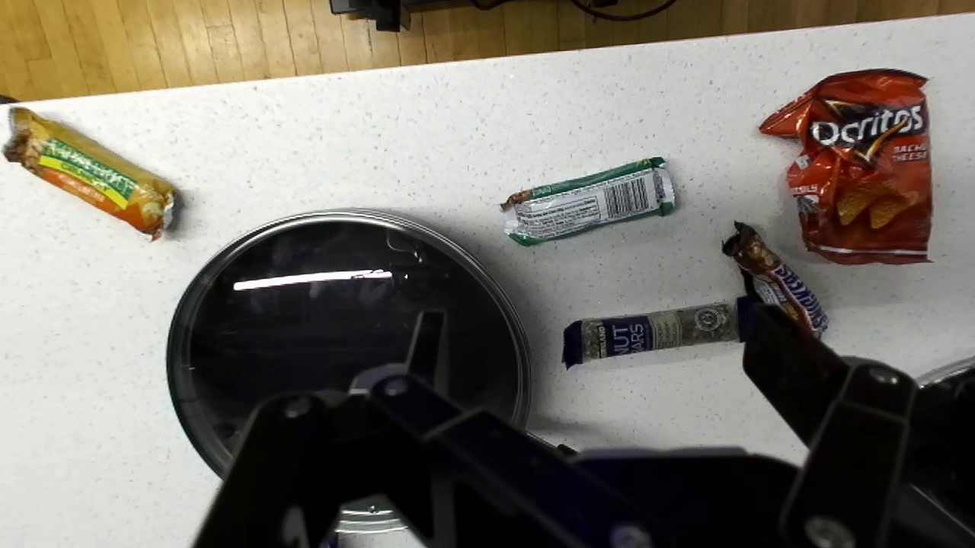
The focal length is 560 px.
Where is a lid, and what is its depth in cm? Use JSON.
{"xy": [302, 303], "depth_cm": 47.0}
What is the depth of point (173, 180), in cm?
44.1
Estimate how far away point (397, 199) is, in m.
0.448
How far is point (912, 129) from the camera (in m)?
0.404
